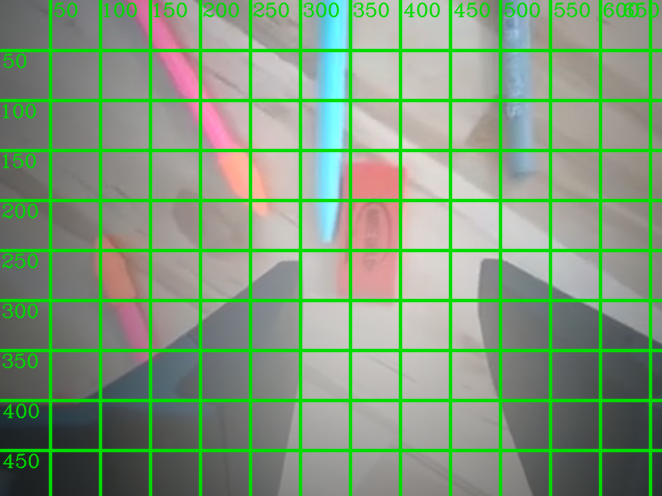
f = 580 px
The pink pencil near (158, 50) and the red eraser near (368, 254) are 4 inches apart.
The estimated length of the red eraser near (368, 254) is 2 inches.
